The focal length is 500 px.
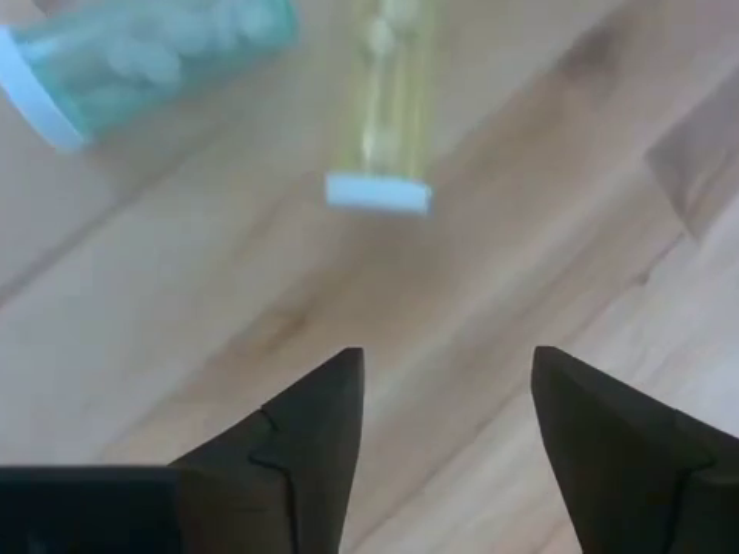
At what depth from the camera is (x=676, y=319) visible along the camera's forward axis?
17.3 cm

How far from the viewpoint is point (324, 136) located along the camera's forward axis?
141 millimetres

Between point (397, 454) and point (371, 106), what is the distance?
10.6 centimetres

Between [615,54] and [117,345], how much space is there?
172 millimetres

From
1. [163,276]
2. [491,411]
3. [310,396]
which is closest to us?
[310,396]

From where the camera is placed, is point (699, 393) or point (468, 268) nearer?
point (468, 268)

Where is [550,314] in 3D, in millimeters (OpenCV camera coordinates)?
(60, 13, 163)

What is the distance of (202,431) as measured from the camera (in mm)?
145

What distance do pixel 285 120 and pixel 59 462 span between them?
11.0cm

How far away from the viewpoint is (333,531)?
3.22 inches

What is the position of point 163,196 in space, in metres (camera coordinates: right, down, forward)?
(-0.054, -0.021, 0.135)

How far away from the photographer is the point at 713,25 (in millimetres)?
161

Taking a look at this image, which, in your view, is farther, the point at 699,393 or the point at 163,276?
the point at 699,393

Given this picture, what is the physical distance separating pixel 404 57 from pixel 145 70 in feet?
0.222

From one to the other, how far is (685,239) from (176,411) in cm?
17.6

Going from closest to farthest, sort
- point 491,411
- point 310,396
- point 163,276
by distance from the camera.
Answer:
point 310,396 → point 163,276 → point 491,411

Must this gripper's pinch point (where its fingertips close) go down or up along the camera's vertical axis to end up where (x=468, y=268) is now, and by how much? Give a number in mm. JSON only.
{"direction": "up", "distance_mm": 22}

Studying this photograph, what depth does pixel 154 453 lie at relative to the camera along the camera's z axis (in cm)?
14.3

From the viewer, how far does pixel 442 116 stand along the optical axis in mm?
147

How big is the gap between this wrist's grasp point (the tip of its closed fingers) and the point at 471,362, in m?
0.054

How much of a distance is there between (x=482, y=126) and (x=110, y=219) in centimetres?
10.7

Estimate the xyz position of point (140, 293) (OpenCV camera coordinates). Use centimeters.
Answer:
(-6.1, 0.4, 13.7)

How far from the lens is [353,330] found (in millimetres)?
150

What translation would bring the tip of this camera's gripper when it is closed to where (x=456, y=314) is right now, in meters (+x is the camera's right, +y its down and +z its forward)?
(0.010, -0.007, 0.048)

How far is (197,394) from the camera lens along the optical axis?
5.64 inches

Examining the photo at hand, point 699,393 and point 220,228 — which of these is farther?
point 699,393

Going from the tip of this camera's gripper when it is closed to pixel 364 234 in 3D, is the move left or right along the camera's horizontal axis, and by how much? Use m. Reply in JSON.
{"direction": "left", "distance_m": 0.019}
